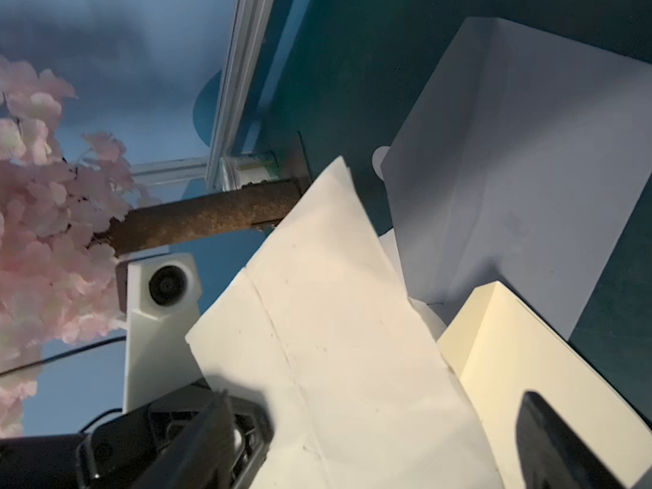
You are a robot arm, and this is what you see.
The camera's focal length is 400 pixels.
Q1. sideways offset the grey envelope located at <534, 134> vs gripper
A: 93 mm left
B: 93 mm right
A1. B: 93 mm right

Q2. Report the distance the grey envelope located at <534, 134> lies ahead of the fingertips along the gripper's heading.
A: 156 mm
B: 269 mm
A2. A: 156 mm

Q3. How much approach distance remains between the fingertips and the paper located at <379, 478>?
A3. 25 mm.

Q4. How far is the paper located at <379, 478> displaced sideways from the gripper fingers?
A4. 4 mm right.

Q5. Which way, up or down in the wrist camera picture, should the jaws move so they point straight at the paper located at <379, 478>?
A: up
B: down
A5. B: down

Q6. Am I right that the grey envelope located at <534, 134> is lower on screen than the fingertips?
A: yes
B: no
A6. B: no

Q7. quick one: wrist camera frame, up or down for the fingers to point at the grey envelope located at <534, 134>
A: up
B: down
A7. A: up

